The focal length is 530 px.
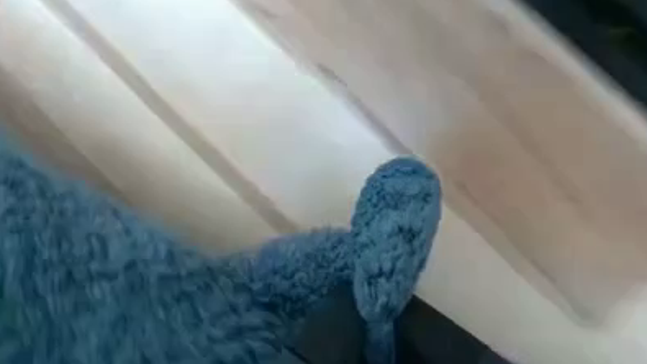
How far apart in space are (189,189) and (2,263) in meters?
0.059

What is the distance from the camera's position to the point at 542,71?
13.6cm

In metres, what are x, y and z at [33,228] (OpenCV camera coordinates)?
(-0.086, 0.014, 0.156)

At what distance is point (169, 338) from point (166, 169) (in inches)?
1.98

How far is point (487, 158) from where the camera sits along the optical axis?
141 millimetres

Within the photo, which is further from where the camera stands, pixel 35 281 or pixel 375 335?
pixel 35 281

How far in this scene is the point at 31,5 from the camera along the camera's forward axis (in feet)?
0.536

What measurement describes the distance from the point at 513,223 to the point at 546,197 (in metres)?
0.011

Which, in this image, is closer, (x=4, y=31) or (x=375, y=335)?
(x=375, y=335)

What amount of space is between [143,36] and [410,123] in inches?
3.20

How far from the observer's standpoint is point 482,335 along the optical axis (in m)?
0.149

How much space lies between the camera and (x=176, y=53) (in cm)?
15.5

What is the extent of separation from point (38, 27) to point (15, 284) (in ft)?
0.256

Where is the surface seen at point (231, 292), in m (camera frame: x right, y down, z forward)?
(-0.026, 0.031, 0.147)

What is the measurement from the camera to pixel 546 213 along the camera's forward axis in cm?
14.0

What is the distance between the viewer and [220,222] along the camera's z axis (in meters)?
0.161

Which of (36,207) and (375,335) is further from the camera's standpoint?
(36,207)

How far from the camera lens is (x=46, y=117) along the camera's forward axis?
0.169 metres

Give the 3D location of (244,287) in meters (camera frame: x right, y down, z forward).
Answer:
(-0.022, 0.030, 0.147)

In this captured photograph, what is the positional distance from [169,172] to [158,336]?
4.9 cm

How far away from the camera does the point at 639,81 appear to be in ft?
0.435
